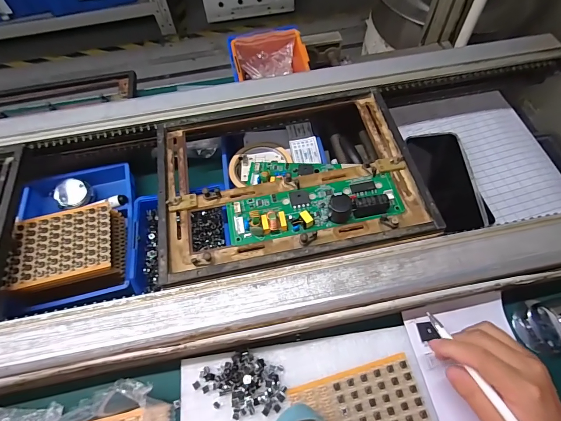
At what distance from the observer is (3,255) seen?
0.370 metres

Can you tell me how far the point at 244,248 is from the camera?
0.352 metres

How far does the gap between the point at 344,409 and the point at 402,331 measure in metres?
0.095

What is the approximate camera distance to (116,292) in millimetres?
406

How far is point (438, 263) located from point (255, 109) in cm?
29.5

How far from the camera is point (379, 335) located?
1.127 feet

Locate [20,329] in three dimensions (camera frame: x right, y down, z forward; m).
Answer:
(-0.241, 0.110, 0.312)

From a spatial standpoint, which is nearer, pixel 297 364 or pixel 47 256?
pixel 297 364

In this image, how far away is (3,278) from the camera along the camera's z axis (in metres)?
0.370

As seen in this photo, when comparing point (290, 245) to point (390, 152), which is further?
point (390, 152)

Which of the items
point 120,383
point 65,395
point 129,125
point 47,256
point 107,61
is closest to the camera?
point 120,383

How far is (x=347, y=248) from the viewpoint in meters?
0.339

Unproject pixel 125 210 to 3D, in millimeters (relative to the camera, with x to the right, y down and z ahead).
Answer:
(-216, -1, 466)

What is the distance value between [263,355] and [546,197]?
0.451 metres

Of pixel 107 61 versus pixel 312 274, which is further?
pixel 107 61

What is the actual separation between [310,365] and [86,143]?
0.402 meters

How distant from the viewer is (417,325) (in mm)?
342

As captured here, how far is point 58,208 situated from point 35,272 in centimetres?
14.0

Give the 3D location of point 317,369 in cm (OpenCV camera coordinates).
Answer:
(3.7, 15.9, 33.4)

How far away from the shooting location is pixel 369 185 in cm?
38.1

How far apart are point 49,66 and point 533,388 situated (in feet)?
7.759

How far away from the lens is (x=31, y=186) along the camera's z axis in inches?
19.28

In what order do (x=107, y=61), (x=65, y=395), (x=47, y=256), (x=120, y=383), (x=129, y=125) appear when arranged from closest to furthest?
(x=120, y=383) → (x=65, y=395) → (x=47, y=256) → (x=129, y=125) → (x=107, y=61)
